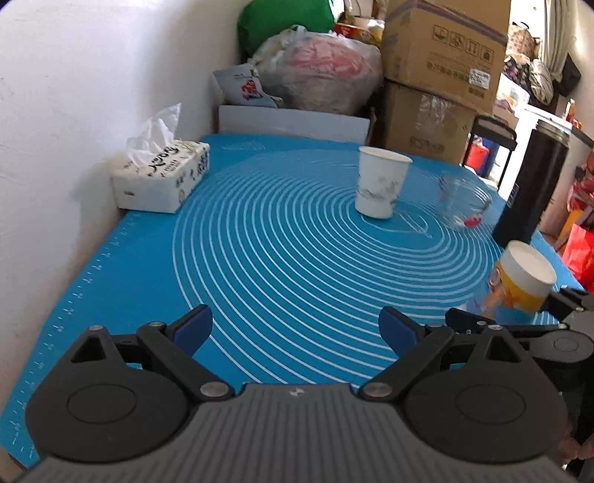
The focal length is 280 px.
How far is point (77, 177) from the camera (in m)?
0.21
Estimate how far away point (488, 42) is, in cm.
39.6
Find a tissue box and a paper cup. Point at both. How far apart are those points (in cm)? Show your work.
Tissue box: pixel (159, 187), depth ≈ 28.2 cm
Paper cup: pixel (382, 168), depth ≈ 29.9 cm
Gap in the image plane ≈ 25.3 cm
Depth gap = 29.9 - 28.2 = 1.7 cm
Distance = √(gap in the image plane² + depth gap²) = √(25.3² + 1.7²) = 25.4 cm
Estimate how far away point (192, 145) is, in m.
0.35
